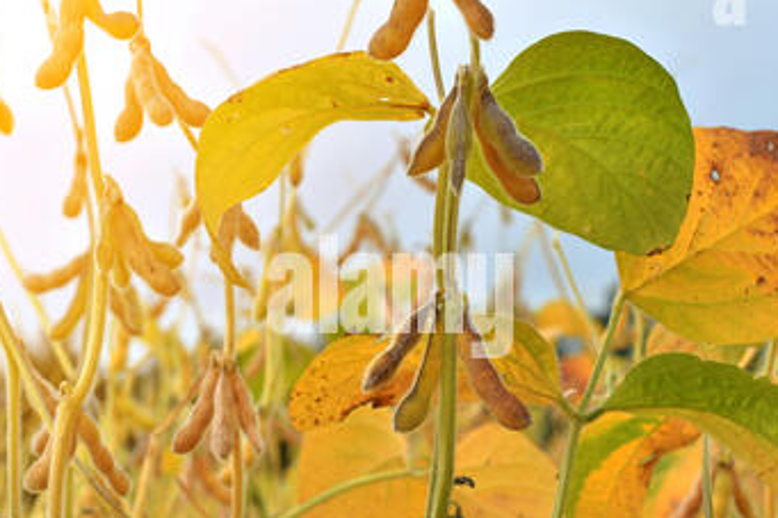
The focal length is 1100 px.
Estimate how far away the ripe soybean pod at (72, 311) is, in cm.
44.2
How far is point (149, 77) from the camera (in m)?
0.35
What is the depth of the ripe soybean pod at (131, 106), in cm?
36.7
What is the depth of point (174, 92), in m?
0.35
